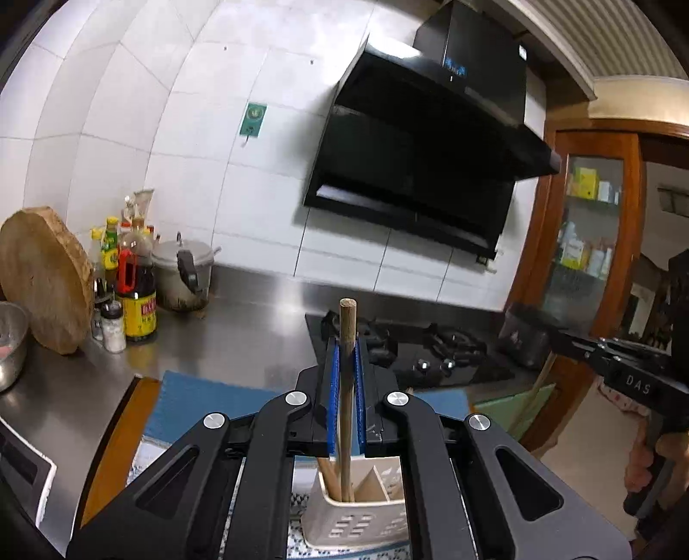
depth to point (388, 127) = 82 cm
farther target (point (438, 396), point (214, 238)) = Point (214, 238)
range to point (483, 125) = 70 cm
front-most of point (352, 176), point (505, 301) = Point (352, 176)
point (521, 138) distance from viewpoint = 69 cm
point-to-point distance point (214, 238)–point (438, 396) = 86 cm
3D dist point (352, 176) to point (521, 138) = 63 cm
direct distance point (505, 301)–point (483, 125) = 102 cm
